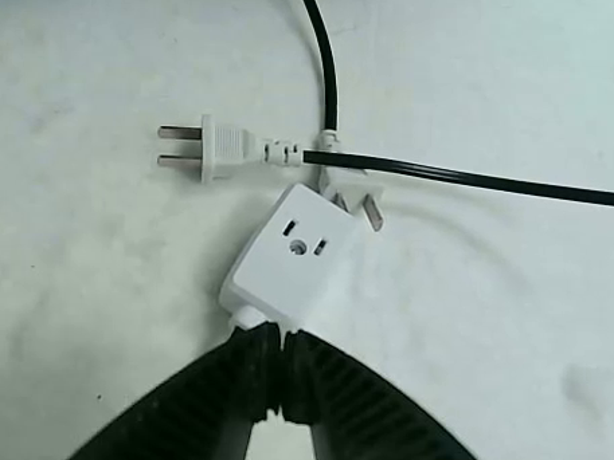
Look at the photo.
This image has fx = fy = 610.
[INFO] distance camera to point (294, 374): 4.7 inches
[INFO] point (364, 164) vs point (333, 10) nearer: Point (364, 164)
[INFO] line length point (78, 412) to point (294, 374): 4.0 inches
